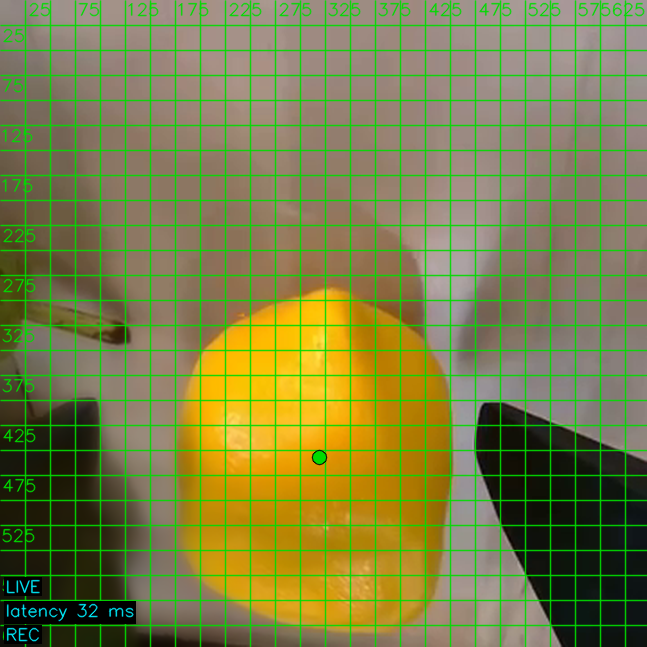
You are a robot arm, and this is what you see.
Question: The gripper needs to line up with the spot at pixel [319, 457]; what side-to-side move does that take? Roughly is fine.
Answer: That's 1mm right.

